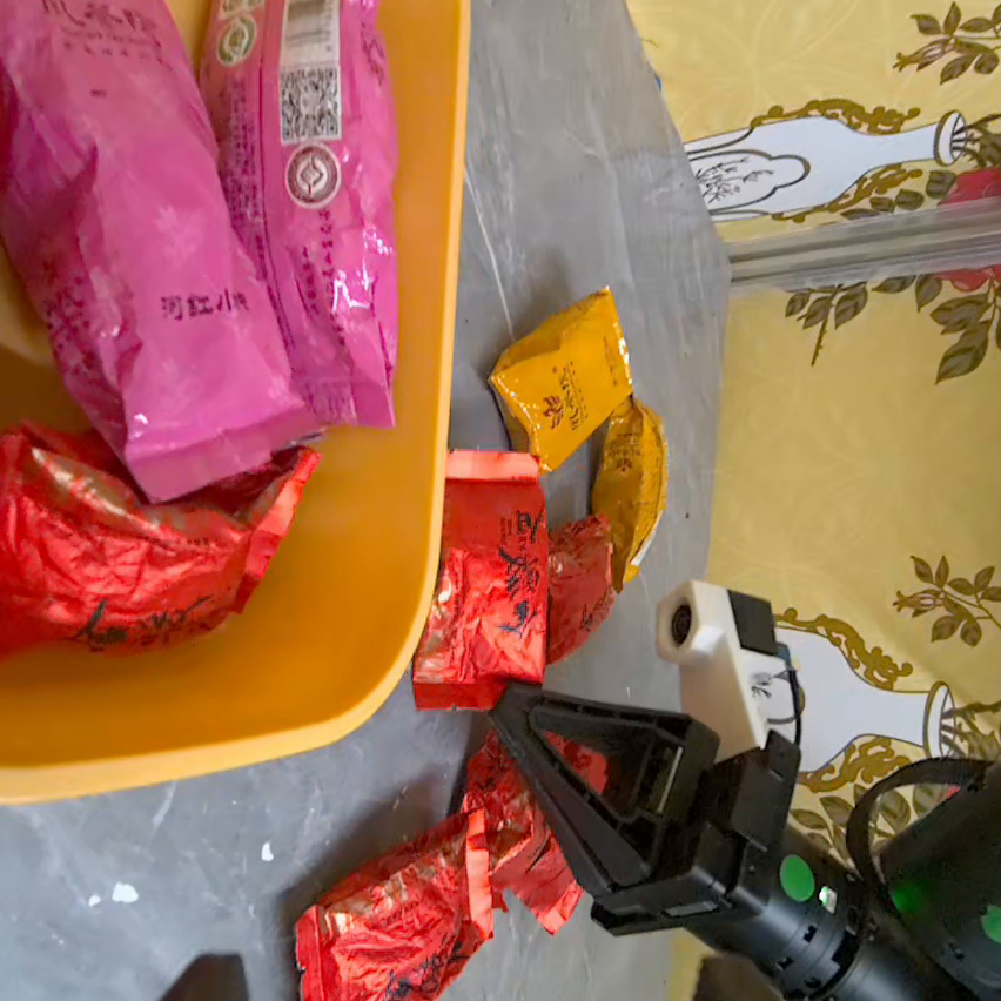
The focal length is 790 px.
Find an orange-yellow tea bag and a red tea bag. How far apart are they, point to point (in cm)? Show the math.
Orange-yellow tea bag: at (564, 373), depth ≈ 39.2 cm
Red tea bag: at (486, 617), depth ≈ 32.2 cm
Offset in the image plane ≈ 11.6 cm
Depth offset = 39.2 − 32.2 = 7.0 cm
Distance = √(offset in the image plane² + depth offset²) = √(11.6² + 7.0²) = 13.5 cm
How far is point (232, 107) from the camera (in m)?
0.216
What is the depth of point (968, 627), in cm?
69.7
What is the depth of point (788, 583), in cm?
78.1
